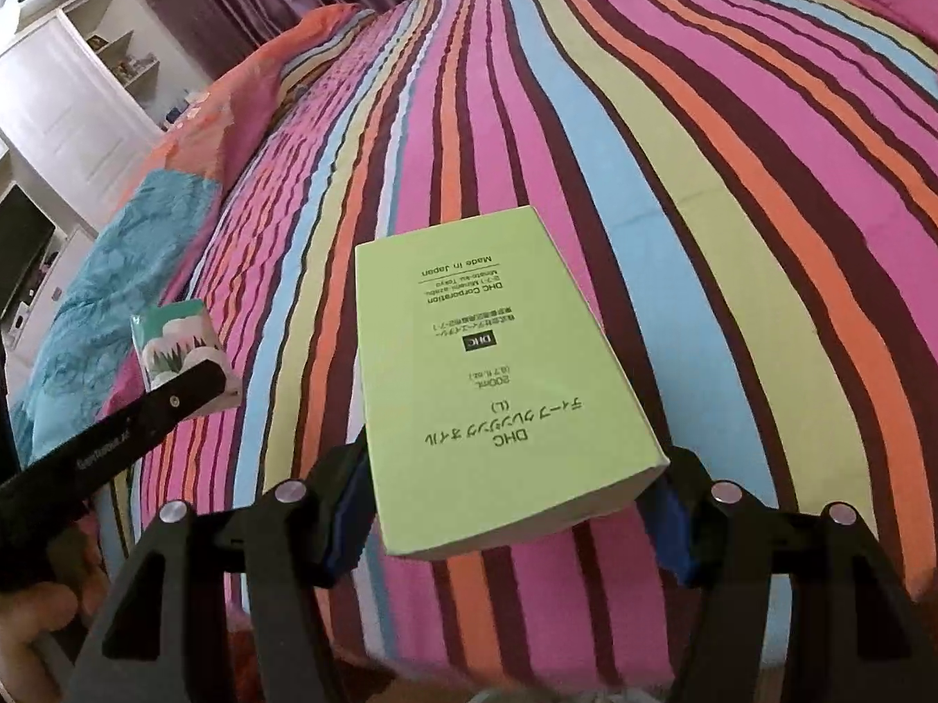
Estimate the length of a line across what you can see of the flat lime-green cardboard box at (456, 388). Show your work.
Actual size ≈ 5.5 cm
Edge pixels: (363, 410), (614, 352)
Size in pixels = √((614 − 363)² + (410 − 352)²) = 258 px
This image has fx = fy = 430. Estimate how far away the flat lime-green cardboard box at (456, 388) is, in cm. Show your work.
Depth = focal length × actual size ÷ size in pixels = 430 × 5.5 ÷ 258 = 9.2 cm
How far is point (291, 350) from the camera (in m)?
0.270
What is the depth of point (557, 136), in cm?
26.8
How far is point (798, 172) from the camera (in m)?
0.171
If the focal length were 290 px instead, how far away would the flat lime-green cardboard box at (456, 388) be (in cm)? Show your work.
Depth = focal length × actual size ÷ size in pixels = 290 × 5.5 ÷ 258 = 6.2 cm
